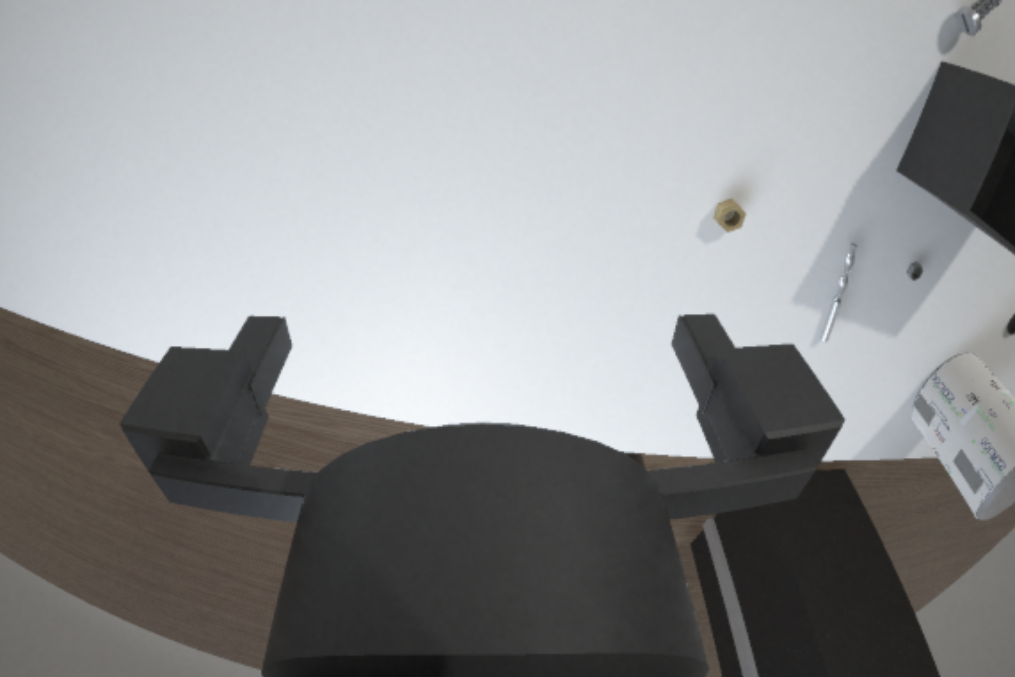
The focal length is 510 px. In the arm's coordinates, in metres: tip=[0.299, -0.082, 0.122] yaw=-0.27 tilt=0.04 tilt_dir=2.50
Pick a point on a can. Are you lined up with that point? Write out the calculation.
Can: pixel (980, 434)
Spot straight below the gripper: (488, 193)
Offset right in the image: about 0.326 m
Offset up in the image: about -0.120 m
Image right, in the arm's axes = (cos(yaw), sin(yaw)) = (cos(-0.27), sin(-0.27)) = (0.964, -0.267)
Image up, in the arm's axes = (-sin(yaw), cos(yaw)) = (0.267, 0.964)
Move = offset right * image right + offset up * image up = 0.326 * (0.964, -0.267) + (-0.120) * (0.267, 0.964) = (0.282, -0.203) m
Target = tip + move = (0.299, -0.082) + (0.282, -0.203) = (0.581, -0.285) m
Length of the move = sqrt(0.282^2 + (-0.203)^2) = 0.347 m
Lined up (within 0.02 m)? 0.347 >= 0.02, so no
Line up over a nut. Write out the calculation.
Nut: pixel (735, 219)
Spot straight below the gripper: (488, 193)
Offset right in the image: about 0.114 m
Offset up in the image: about -0.008 m
Image right, in the arm's axes = (cos(yaw), sin(yaw)) = (cos(-0.27), sin(-0.27)) = (0.964, -0.267)
Image up, in the arm's axes = (-sin(yaw), cos(yaw)) = (0.267, 0.964)
Move = offset right * image right + offset up * image up = 0.114 * (0.964, -0.267) + (-0.008) * (0.267, 0.964) = (0.108, -0.038) m
Target = tip + move = (0.299, -0.082) + (0.108, -0.038) = (0.407, -0.120) m
Length of the move = sqrt(0.108^2 + (-0.038)^2) = 0.114 m
Lined up before moving (within 0.02 m)? 0.114 >= 0.02, so no
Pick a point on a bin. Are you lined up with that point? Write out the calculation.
Bin: pixel (967, 150)
Spot straight below the gripper: (488, 193)
Offset right in the image: about 0.219 m
Offset up in the image: about 0.050 m
Image right, in the arm's axes = (cos(yaw), sin(yaw)) = (cos(-0.27), sin(-0.27)) = (0.964, -0.267)
Image up, in the arm's axes = (-sin(yaw), cos(yaw)) = (0.267, 0.964)
Move = offset right * image right + offset up * image up = 0.219 * (0.964, -0.267) + 0.050 * (0.267, 0.964) = (0.224, -0.010) m
Target = tip + move = (0.299, -0.082) + (0.224, -0.010) = (0.523, -0.092) m
Length of the move = sqrt(0.224^2 + (-0.010)^2) = 0.224 m
Lined up (within 0.02 m)? 0.224 >= 0.02, so no
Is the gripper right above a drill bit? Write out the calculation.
Drill bit: pixel (838, 299)
Spot straight below the gripper: (488, 193)
Offset right in the image: about 0.194 m
Offset up in the image: about -0.052 m
Image right, in the arm's axes = (cos(yaw), sin(yaw)) = (cos(-0.27), sin(-0.27)) = (0.964, -0.267)
Image up, in the arm's axes = (-sin(yaw), cos(yaw)) = (0.267, 0.964)
Move = offset right * image right + offset up * image up = 0.194 * (0.964, -0.267) + (-0.052) * (0.267, 0.964) = (0.173, -0.102) m
Target = tip + move = (0.299, -0.082) + (0.173, -0.102) = (0.472, -0.184) m
Length of the move = sqrt(0.173^2 + (-0.102)^2) = 0.201 m
Lined up (within 0.02 m)? 0.201 >= 0.02, so no
